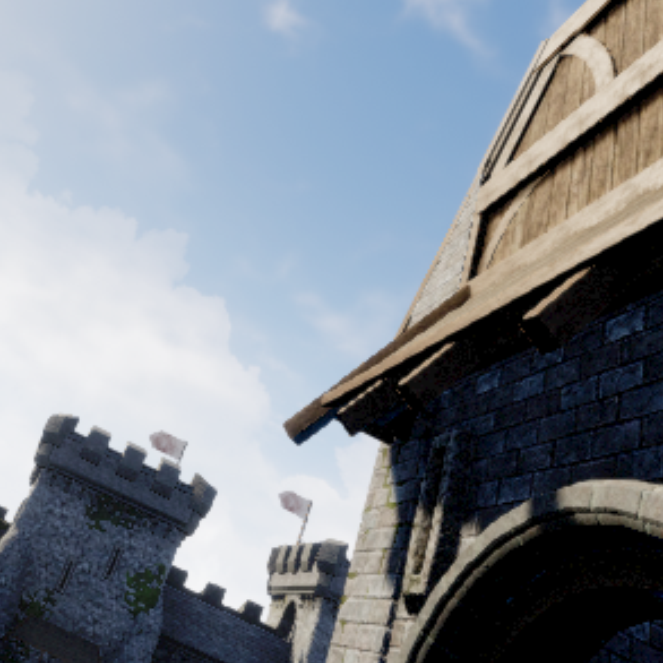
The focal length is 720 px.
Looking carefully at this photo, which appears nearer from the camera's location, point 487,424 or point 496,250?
point 487,424

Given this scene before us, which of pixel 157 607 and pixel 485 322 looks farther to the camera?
pixel 157 607

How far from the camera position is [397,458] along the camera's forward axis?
705 centimetres

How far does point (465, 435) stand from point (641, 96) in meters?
2.96

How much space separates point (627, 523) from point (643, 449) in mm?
561

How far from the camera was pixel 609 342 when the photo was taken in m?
4.97

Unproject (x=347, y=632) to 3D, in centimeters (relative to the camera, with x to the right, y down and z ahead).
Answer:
(6, 236, 661)

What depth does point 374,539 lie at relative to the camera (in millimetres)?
6817

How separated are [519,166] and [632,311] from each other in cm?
269

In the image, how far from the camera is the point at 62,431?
46585mm

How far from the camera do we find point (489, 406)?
19.7 feet

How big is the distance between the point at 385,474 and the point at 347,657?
149 cm

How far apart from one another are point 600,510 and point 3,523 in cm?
4960

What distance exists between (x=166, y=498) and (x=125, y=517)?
108 inches

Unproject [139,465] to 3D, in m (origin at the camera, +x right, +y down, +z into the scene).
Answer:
(-12.63, 8.21, 47.91)

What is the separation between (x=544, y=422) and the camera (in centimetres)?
529

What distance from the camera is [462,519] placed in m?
5.75

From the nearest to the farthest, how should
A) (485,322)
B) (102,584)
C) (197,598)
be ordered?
(485,322), (102,584), (197,598)

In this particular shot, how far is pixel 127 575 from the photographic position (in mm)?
46908

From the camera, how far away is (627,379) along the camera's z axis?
4689 mm

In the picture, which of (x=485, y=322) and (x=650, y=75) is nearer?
(x=485, y=322)

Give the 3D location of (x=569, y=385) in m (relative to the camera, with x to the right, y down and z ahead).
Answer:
(1.51, 0.29, 5.19)

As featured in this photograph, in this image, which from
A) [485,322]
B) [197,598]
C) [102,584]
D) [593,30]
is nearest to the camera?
[485,322]
